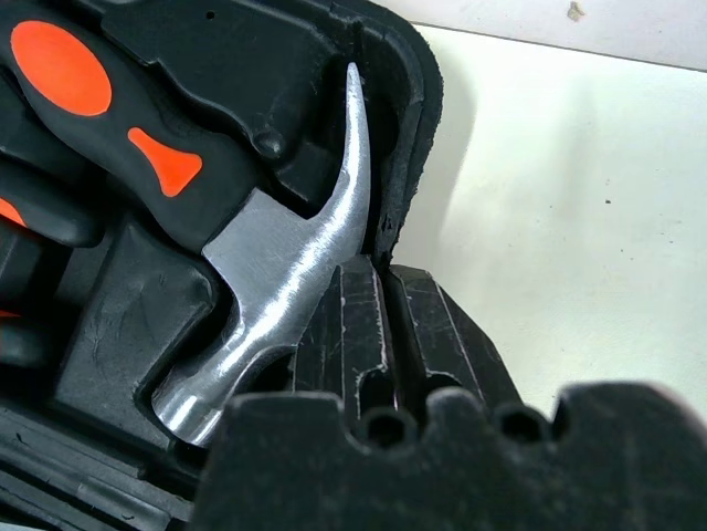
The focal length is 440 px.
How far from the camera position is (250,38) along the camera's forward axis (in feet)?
0.407

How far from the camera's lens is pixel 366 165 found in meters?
0.118

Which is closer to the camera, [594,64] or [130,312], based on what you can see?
[130,312]

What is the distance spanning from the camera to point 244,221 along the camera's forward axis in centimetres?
11.3

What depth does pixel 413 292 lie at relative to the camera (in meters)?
0.094

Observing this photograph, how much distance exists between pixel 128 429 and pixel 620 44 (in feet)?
0.611

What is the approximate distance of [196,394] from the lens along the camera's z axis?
4.47 inches

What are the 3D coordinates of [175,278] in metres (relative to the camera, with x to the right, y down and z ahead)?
(-0.045, 0.004, 0.113)

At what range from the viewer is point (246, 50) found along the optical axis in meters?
0.123

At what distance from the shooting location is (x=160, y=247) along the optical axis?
11.4cm

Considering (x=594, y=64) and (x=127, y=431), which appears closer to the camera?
(x=127, y=431)

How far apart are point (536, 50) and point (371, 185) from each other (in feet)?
0.239

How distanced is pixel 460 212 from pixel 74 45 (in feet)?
0.393

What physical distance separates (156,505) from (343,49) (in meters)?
0.134

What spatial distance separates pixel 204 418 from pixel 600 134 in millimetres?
143

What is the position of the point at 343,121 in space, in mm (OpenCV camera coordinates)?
(-2, -40, 125)

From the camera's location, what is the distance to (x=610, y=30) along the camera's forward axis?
14.3cm

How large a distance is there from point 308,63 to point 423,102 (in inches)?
1.33

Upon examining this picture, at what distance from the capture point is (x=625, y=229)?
5.24 inches

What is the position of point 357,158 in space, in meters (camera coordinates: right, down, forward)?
(0.002, -0.028, 0.117)
